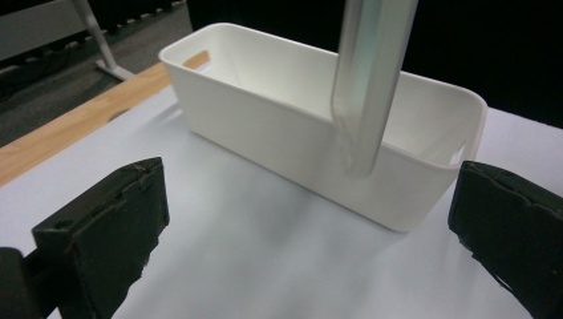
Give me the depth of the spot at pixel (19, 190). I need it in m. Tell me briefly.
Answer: 0.282 m.
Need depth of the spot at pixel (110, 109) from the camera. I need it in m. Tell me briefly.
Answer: Close to 0.405 m.
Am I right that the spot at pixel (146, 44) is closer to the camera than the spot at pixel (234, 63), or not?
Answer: No
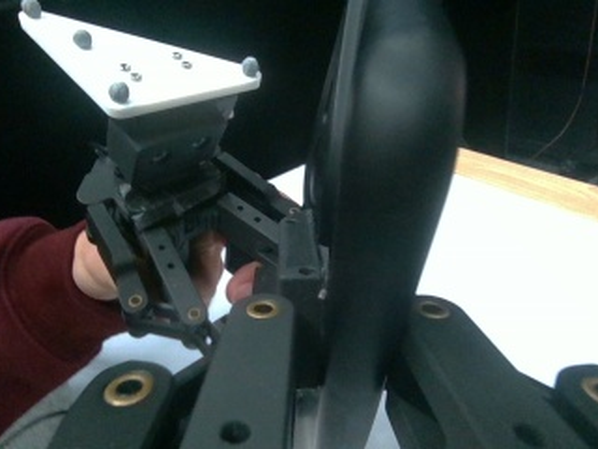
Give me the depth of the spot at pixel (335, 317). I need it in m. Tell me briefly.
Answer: 0.066 m.
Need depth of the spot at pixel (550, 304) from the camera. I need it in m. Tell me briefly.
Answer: Close to 0.336 m.
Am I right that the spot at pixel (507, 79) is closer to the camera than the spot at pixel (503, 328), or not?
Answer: No
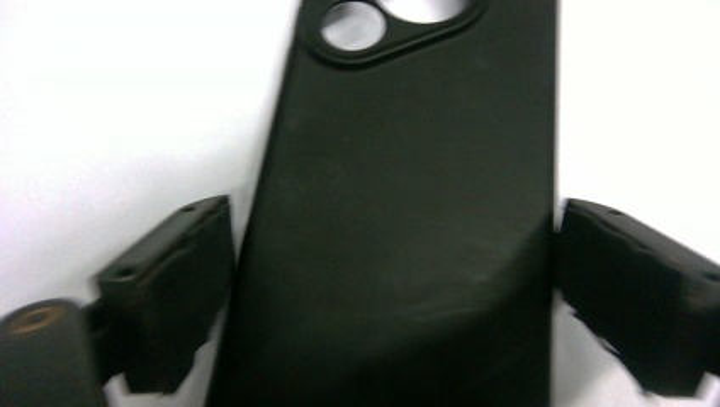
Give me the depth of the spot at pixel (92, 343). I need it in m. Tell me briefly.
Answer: 0.054 m.
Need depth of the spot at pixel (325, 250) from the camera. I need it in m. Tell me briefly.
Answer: Close to 0.087 m.
